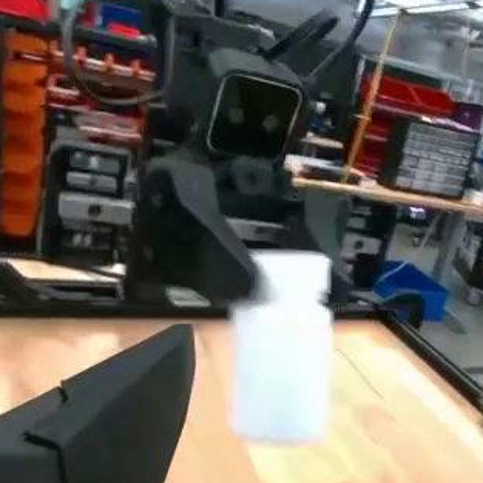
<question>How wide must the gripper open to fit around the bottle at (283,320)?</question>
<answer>The width across the bottle at (283,320) works out to 3.8cm.</answer>
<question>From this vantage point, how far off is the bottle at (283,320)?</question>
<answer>The estimated depth of the bottle at (283,320) from the camera is 19.0cm.</answer>
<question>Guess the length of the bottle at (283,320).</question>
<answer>The estimate for the length of the bottle at (283,320) is 7.2cm.</answer>
